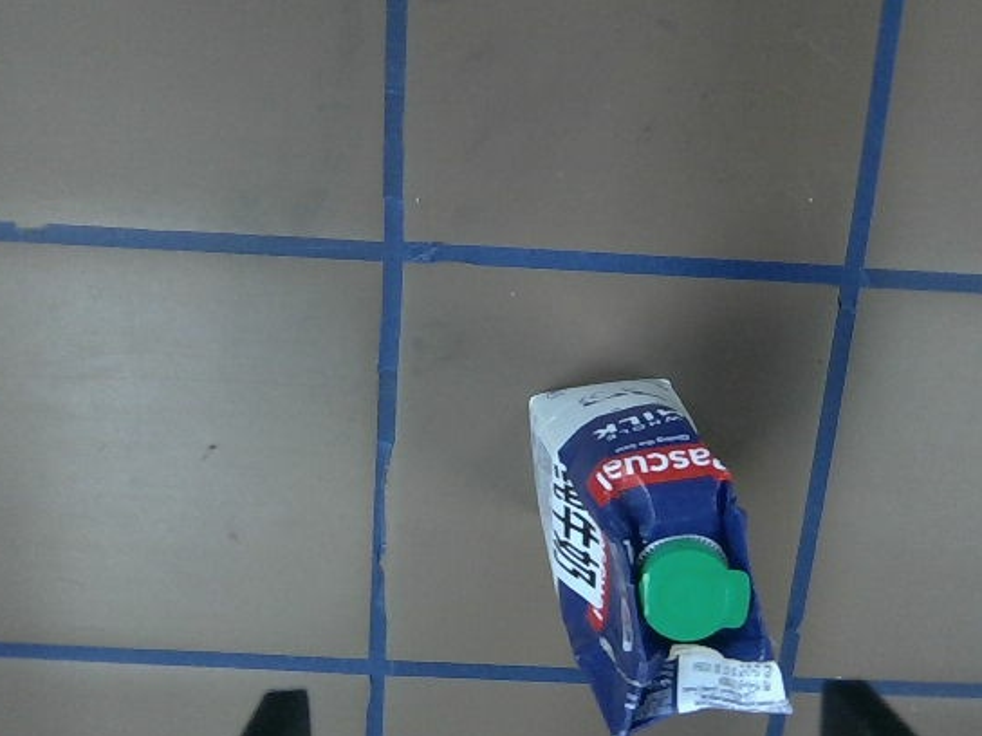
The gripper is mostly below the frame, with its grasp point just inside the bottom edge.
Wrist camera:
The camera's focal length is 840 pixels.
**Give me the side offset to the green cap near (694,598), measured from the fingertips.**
5.0 cm to the right

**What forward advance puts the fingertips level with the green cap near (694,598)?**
About 10.6 cm

